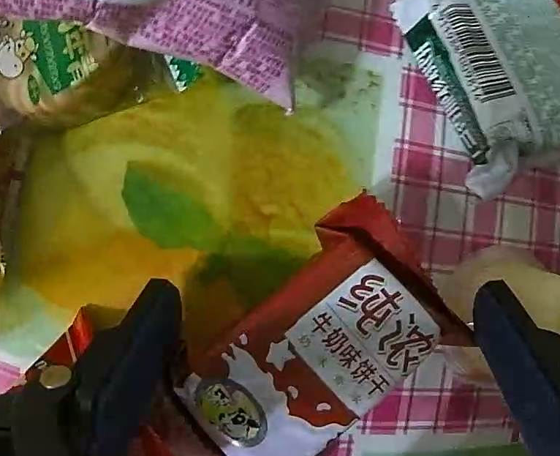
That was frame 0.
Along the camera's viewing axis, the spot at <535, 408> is 7.1 cm out.
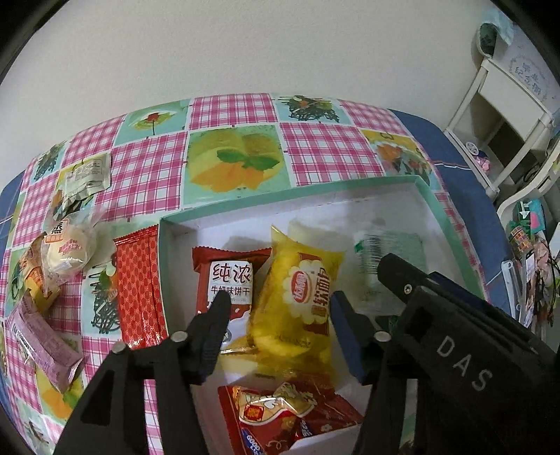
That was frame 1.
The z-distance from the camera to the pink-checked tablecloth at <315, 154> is 23.7 cm.
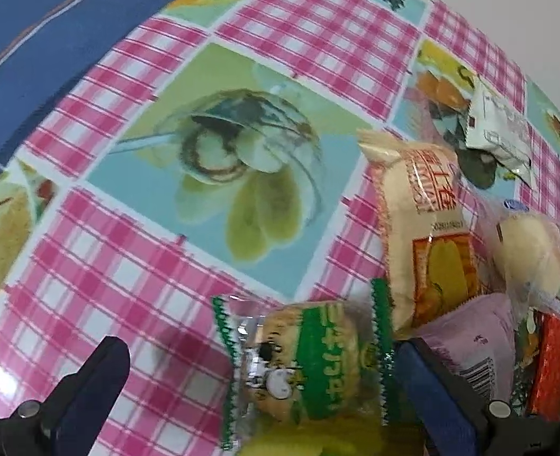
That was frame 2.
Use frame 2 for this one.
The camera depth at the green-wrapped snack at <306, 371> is 11.1 cm.
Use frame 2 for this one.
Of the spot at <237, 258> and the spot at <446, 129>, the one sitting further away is the spot at <446, 129>.
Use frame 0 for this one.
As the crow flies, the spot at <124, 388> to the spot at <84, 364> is 0.9 cm.
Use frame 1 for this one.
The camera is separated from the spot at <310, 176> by 22.4 cm.
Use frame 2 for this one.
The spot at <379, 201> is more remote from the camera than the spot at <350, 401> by 4.0 cm.
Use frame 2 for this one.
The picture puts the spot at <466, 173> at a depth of 18.8 cm.
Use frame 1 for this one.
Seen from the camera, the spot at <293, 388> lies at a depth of 10.9 cm.
